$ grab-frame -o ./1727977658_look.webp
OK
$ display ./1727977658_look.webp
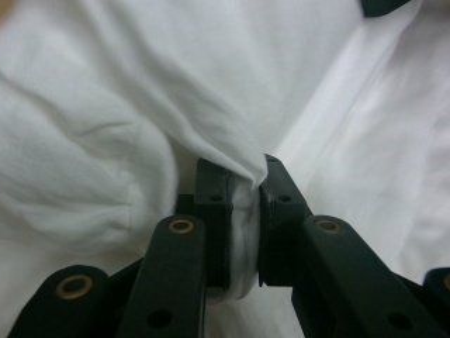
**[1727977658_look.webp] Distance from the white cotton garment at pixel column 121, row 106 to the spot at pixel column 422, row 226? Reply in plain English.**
Measured point to point, the spot at pixel column 422, row 226 and the white cotton garment at pixel column 121, row 106 are 0.140 metres apart.

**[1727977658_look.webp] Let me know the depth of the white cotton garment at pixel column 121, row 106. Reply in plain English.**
The estimated depth of the white cotton garment at pixel column 121, row 106 from the camera is 0.108 metres.

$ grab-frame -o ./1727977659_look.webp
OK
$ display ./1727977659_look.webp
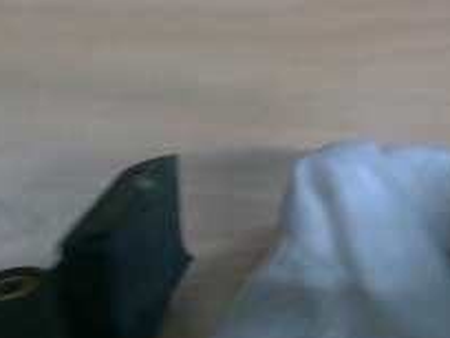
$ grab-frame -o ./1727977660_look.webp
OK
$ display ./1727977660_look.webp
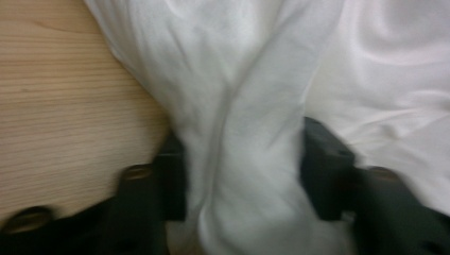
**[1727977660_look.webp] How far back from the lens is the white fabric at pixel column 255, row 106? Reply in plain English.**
The range from the camera to the white fabric at pixel column 255, row 106 is 0.091 metres.

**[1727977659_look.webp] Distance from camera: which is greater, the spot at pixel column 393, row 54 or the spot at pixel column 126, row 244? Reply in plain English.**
Checking the spot at pixel column 393, row 54 against the spot at pixel column 126, row 244, the farther from the camera turns out to be the spot at pixel column 393, row 54.

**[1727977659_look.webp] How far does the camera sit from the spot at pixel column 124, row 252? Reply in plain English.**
The scene depth at the spot at pixel column 124, row 252 is 0.076 metres.

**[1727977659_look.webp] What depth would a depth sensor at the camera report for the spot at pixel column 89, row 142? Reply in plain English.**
The spot at pixel column 89, row 142 is at a depth of 0.138 metres.

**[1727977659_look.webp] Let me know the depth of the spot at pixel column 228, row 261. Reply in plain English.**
Seen from the camera, the spot at pixel column 228, row 261 lies at a depth of 0.129 metres.

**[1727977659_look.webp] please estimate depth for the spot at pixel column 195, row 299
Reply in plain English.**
Looking through the camera, the spot at pixel column 195, row 299 is about 0.115 metres away.

